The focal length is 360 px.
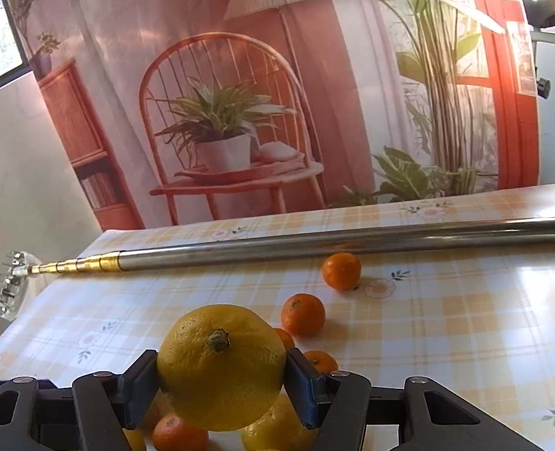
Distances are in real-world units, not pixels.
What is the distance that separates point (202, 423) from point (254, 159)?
2.509 feet

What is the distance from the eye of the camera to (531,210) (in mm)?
394

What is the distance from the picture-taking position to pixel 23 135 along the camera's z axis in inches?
42.08

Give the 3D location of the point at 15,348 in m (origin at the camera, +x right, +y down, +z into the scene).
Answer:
(-0.350, 0.159, 0.380)

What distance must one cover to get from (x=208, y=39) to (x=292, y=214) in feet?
1.500

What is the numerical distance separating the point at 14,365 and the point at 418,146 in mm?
802

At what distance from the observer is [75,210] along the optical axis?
1.247 metres

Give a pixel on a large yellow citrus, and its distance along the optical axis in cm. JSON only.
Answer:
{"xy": [222, 365], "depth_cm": 11.0}

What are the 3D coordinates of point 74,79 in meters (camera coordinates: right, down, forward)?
(-0.532, -0.421, 0.834)

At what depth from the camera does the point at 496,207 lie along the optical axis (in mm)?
420

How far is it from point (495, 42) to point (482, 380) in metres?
0.644

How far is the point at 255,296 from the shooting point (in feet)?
1.236

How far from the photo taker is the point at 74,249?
1282mm

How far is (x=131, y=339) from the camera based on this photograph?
354 mm

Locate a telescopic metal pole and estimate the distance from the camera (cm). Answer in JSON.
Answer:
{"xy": [288, 248], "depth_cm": 41.5}

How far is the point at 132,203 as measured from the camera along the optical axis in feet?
3.275

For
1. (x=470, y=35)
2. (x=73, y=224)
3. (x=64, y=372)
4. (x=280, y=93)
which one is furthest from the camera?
(x=73, y=224)

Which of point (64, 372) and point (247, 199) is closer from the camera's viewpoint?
point (64, 372)

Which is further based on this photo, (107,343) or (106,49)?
(106,49)
